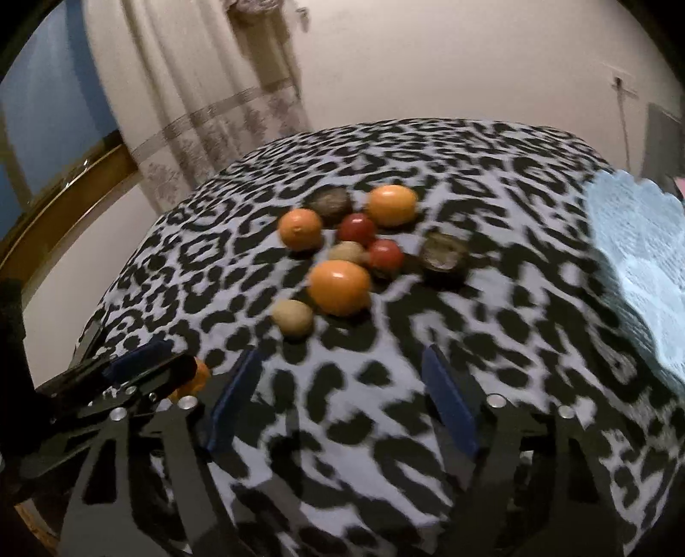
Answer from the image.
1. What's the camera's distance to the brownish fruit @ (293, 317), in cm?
16.7 cm.
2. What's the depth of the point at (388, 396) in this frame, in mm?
135 mm.
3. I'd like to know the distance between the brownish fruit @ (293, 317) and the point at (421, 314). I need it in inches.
3.2 in.
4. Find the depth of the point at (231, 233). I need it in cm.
29.9 cm.
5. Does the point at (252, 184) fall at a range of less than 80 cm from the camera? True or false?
True.
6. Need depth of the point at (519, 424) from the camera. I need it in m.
0.057 m.
